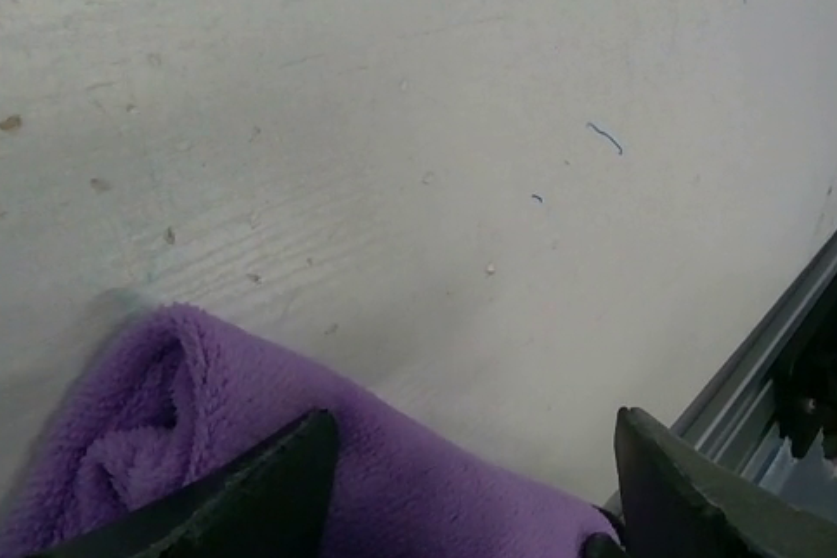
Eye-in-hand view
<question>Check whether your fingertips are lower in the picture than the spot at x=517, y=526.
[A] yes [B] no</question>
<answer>[B]</answer>
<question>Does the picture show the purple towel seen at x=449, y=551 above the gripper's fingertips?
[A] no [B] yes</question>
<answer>[A]</answer>
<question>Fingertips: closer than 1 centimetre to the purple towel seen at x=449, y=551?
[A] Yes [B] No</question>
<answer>[B]</answer>
